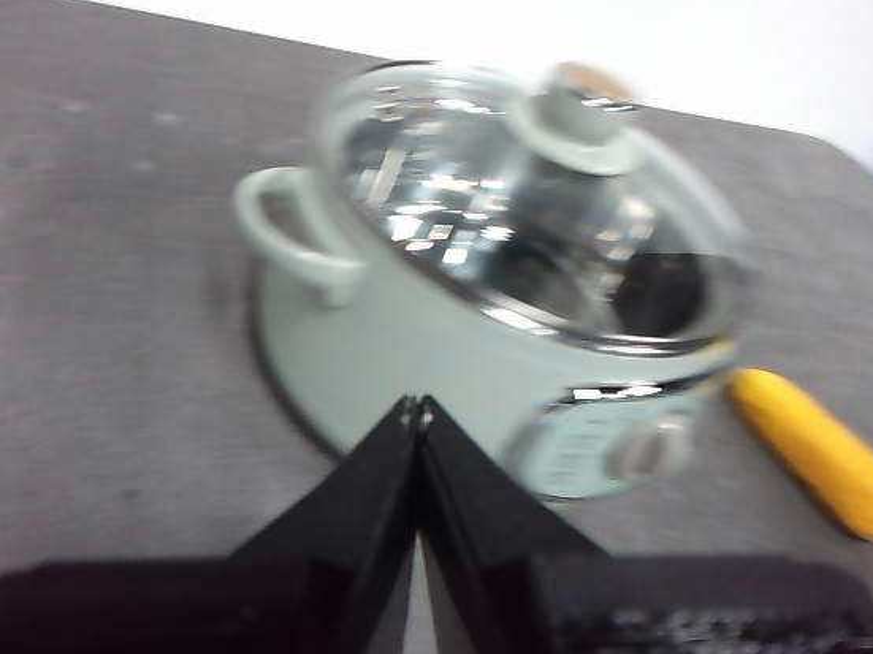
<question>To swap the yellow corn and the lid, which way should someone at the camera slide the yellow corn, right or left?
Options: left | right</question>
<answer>left</answer>
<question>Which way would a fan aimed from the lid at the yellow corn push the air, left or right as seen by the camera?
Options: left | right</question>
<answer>right</answer>
